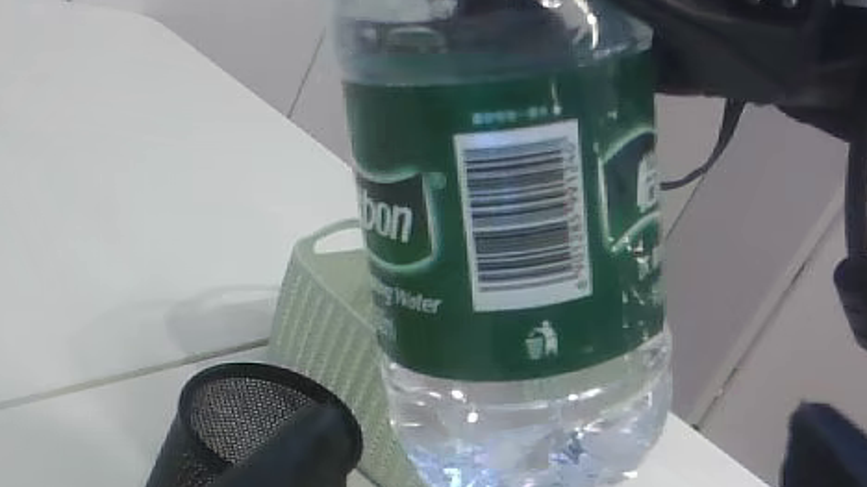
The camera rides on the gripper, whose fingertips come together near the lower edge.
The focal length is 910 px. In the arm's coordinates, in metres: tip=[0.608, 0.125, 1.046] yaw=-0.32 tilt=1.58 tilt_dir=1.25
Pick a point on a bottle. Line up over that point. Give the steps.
Bottle: pixel (502, 206)
Spot straight below the gripper: below the image
Gap right in the image ≈ -0.019 m
Gap up in the image ≈ 0.054 m
Image right, in the arm's axes = (cos(yaw), sin(yaw)) = (cos(-0.32), sin(-0.32)) = (0.949, -0.315)
Image up, in the arm's axes = (-sin(yaw), cos(yaw)) = (0.315, 0.949)
Move = gap right · image right + gap up · image up = -0.019 · (0.949, -0.315) + 0.054 · (0.315, 0.949) = (-0.001, 0.057) m
Target = tip + move = (0.608, 0.125) + (-0.001, 0.057) = (0.607, 0.182) m
Length of the move = √((-0.001)² + 0.057²) = 0.057 m
Lined up before moving (within 0.02 m)? 0.057 ≥ 0.02, so no
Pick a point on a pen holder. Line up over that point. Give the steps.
Pen holder: pixel (234, 408)
Spot straight below the gripper: below the image
Gap right in the image ≈ -0.059 m
Gap up in the image ≈ 0.258 m
Image right, in the arm's axes = (cos(yaw), sin(yaw)) = (cos(-0.32), sin(-0.32)) = (0.949, -0.315)
Image up, in the arm's axes = (-sin(yaw), cos(yaw)) = (0.315, 0.949)
Move = gap right · image right + gap up · image up = -0.059 · (0.949, -0.315) + 0.258 · (0.315, 0.949) = (0.025, 0.263) m
Target = tip + move = (0.608, 0.125) + (0.025, 0.263) = (0.633, 0.388) m
Length of the move = √(0.025² + 0.263²) = 0.264 m
Lined up before moving (within 0.02 m)? 0.264 ≥ 0.02, so no
